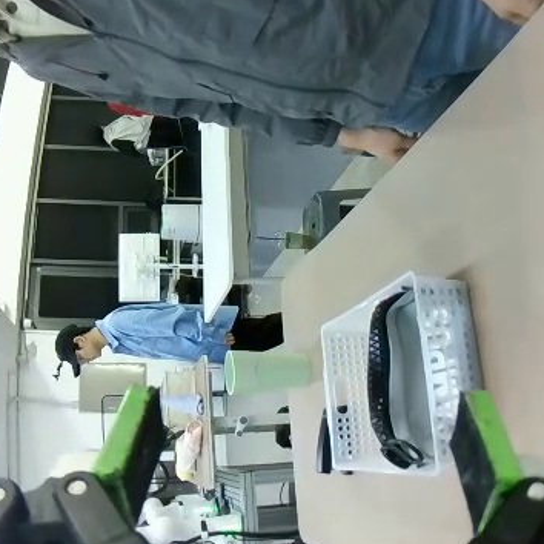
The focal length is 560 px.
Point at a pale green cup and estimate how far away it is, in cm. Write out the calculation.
Location: (254, 372)
Edge pixels: (268, 352), (268, 391)
Span in the image = 391 - 352 = 39 px
Actual span ~ 7.5 cm
Distance from the camera = focal length * actual span / span in the image = 560 * 7.5 / 39 = 107.7 cm
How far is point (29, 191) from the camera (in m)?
5.12
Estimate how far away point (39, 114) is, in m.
5.31
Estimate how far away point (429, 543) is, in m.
0.60
